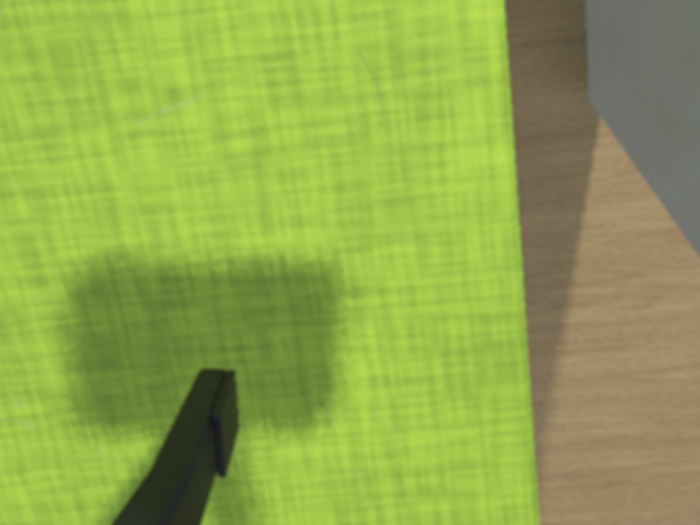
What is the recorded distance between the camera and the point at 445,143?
0.709 feet

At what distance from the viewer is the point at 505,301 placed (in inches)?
9.27

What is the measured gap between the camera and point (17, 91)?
0.220 metres

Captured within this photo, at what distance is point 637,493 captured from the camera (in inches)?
54.53

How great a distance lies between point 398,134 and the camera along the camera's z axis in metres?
0.216
